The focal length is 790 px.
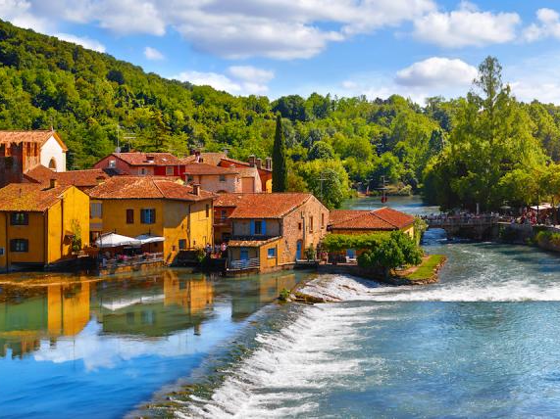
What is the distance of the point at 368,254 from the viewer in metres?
52.9

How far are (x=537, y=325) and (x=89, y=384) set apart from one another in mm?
22486

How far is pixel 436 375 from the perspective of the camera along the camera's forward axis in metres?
30.8

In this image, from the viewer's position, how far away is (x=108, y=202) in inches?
2378

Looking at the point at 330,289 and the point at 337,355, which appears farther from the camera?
the point at 330,289

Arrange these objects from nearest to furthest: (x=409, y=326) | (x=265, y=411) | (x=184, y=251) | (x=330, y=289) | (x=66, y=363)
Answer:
(x=265, y=411)
(x=66, y=363)
(x=409, y=326)
(x=330, y=289)
(x=184, y=251)

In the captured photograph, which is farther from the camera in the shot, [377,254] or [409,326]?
[377,254]

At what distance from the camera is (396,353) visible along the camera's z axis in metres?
33.7

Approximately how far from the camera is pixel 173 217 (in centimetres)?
5930

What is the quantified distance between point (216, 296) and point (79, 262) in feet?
52.6

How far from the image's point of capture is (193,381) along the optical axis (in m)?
28.8

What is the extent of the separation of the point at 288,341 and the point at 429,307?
1135 centimetres

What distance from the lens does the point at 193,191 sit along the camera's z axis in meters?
61.7

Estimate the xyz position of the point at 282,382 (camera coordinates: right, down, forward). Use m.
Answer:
(0.11, 6.54, 29.80)

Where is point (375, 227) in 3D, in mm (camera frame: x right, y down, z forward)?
(7208, 1375, 59716)

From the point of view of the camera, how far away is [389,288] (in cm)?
5025

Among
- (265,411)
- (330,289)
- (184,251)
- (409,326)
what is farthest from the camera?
(184,251)

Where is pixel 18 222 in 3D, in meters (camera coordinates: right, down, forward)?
(-19.09, 0.97, 57.71)

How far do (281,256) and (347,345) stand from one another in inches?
875

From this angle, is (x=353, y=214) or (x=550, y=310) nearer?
(x=550, y=310)

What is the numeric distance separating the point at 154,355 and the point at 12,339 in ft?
25.8

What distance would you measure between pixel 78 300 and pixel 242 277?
1208 cm

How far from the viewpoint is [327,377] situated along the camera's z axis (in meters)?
30.2
